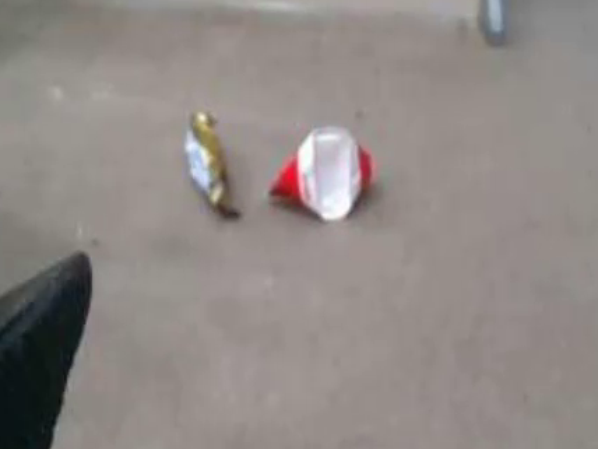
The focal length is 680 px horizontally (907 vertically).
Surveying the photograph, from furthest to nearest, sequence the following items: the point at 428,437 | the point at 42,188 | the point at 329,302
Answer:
the point at 42,188 → the point at 329,302 → the point at 428,437

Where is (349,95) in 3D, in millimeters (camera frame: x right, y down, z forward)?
(95, -176, 1264)

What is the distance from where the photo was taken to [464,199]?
99.9 cm

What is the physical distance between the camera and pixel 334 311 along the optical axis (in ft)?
2.662

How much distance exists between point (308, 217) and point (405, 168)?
0.194 m

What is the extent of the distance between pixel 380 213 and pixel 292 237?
13.6 cm

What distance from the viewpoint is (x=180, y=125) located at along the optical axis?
3.833 ft

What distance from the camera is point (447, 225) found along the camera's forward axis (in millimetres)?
948

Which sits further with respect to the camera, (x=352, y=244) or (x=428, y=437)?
(x=352, y=244)

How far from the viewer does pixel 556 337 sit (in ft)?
2.545

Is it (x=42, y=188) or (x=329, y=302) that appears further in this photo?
(x=42, y=188)

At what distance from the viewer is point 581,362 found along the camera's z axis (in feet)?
2.438

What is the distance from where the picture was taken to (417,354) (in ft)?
2.480

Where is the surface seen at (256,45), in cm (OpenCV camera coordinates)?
(-8.6, -27.8, 144.5)

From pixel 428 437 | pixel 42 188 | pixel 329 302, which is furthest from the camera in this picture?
pixel 42 188

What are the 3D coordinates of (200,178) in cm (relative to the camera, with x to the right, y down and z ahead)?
(-14.1, -5.0, 100.5)

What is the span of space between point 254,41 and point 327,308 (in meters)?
0.748

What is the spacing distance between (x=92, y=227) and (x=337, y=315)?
356mm

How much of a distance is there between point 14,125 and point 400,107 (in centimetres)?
65.5

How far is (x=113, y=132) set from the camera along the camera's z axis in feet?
3.765

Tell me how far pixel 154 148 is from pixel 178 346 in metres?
0.394

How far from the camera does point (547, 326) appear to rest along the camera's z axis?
789 millimetres

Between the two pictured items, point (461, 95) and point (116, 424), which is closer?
point (116, 424)
